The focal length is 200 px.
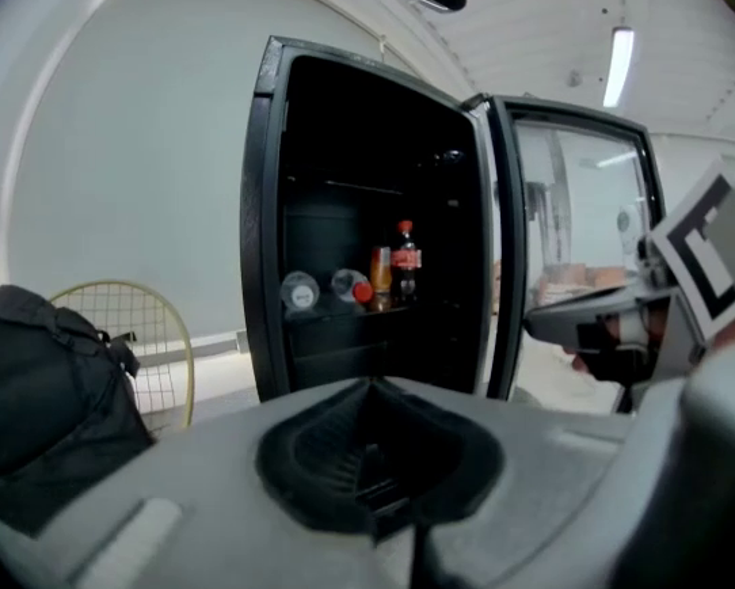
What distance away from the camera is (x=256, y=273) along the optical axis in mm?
182

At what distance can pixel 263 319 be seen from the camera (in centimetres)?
19.0

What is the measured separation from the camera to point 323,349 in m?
0.517

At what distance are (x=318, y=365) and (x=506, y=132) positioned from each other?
635mm

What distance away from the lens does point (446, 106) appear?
25.8 centimetres

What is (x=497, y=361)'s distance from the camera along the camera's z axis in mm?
307

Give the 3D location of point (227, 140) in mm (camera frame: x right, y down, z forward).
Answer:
(-549, -590, 574)

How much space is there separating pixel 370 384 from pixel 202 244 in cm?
80.8

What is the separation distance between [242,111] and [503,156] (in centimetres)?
96.7

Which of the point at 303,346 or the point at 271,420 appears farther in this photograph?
the point at 303,346

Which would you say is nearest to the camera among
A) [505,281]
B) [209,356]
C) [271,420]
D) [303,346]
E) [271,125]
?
[271,420]

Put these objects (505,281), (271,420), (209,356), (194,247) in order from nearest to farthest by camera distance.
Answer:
(271,420)
(505,281)
(194,247)
(209,356)

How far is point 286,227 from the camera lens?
46.1cm

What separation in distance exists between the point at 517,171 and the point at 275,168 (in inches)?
13.69

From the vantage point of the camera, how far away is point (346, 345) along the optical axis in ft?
1.790

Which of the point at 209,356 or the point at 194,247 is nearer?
the point at 194,247

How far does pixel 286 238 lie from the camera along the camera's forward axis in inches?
18.31

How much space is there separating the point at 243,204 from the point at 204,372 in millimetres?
766

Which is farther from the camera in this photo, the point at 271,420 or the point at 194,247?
the point at 194,247

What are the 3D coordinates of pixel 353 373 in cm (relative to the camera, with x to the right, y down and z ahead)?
(-3.9, 22.4, 56.3)

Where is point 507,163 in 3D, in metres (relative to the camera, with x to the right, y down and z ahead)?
(0.222, -0.200, 0.247)

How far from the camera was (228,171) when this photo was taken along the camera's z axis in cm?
61.0

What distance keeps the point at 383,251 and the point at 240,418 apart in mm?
472
